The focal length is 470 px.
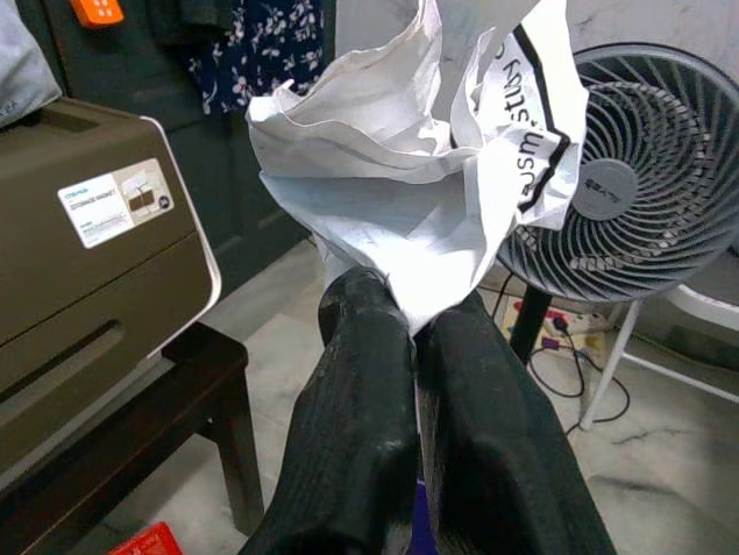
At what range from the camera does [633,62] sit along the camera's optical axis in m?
0.426

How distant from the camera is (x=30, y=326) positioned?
35.0 cm

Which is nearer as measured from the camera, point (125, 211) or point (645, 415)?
point (125, 211)

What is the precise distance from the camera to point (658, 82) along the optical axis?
16.90 inches

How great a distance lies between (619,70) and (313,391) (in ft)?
1.583

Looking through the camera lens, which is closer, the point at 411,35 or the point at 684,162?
the point at 411,35

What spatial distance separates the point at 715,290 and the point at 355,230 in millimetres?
964

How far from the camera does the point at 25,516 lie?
41.8 cm

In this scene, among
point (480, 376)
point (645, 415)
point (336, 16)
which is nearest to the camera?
point (480, 376)

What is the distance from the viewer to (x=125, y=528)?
0.819 metres

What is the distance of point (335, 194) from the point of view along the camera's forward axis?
10.7 cm

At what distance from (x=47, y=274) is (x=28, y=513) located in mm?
227

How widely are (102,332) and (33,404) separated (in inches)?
2.94

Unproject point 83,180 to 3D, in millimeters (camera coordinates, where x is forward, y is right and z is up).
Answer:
(378, -230, 77)

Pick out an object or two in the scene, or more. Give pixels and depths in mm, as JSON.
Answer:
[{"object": "paper", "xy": [428, 219], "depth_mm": 100}]

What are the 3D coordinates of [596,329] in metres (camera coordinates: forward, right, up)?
(1.272, 0.608, -0.141)

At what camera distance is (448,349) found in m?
0.069

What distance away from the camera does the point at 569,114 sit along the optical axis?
0.366 ft
